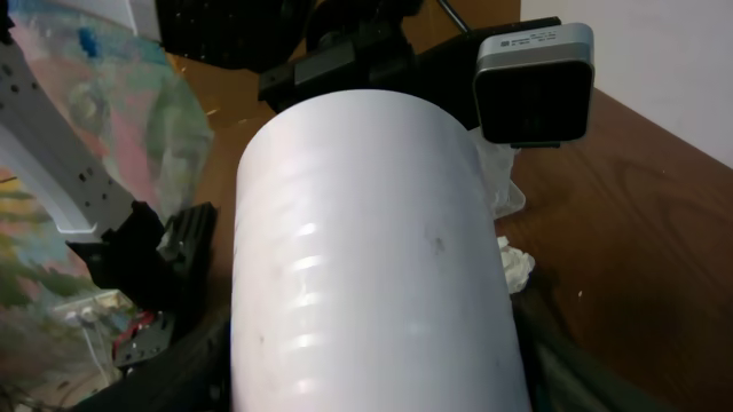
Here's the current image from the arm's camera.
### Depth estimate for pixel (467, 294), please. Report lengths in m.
approx. 0.079 m

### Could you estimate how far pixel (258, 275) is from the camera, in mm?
approx. 83 mm

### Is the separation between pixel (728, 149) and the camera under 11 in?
nope

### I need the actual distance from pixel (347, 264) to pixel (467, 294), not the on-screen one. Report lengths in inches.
approx. 1.0 in

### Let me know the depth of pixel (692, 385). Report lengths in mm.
approx. 311 mm

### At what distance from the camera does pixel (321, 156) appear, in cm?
approx. 8.8 cm

